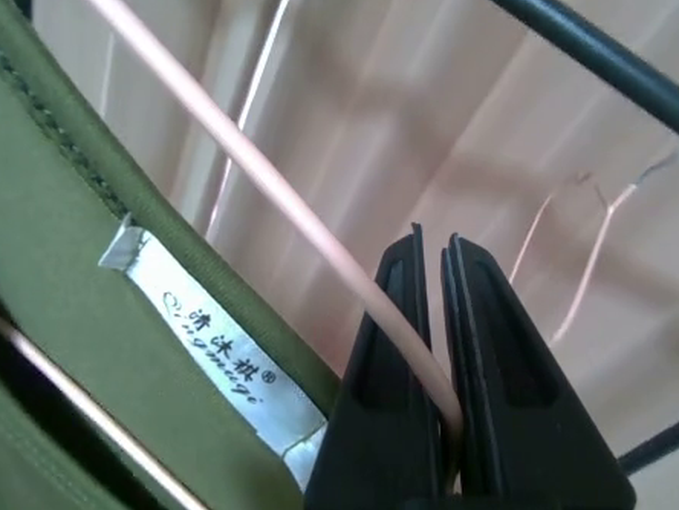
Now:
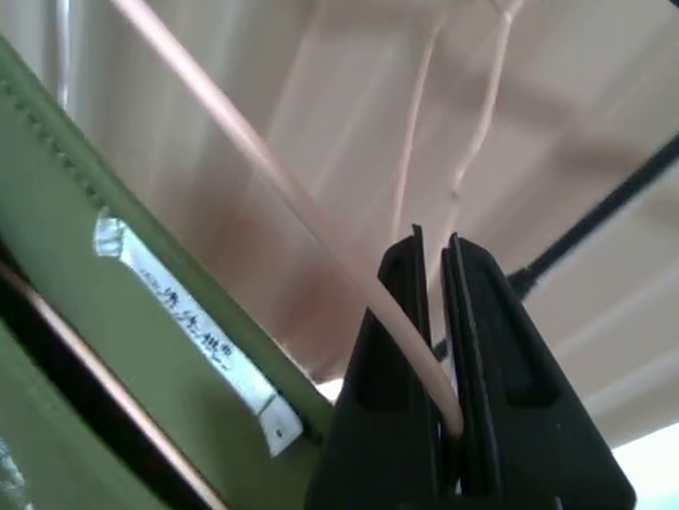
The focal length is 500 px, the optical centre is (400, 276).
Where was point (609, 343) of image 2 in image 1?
out of view
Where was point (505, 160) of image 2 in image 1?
[609, 333]
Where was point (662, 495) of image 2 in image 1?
out of view
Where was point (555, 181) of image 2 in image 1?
[665, 364]
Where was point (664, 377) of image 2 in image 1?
out of view
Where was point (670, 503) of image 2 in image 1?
out of view
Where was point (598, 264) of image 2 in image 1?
out of view
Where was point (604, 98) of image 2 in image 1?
out of view
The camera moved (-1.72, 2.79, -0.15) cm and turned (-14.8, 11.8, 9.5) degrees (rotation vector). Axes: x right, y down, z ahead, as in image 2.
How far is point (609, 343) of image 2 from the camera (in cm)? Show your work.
Match in image 1: out of view, so can't triangulate
Estimated depth ≈ 112.7 cm
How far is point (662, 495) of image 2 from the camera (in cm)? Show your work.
Match in image 1: out of view, so can't triangulate
Estimated depth ≈ 116.0 cm
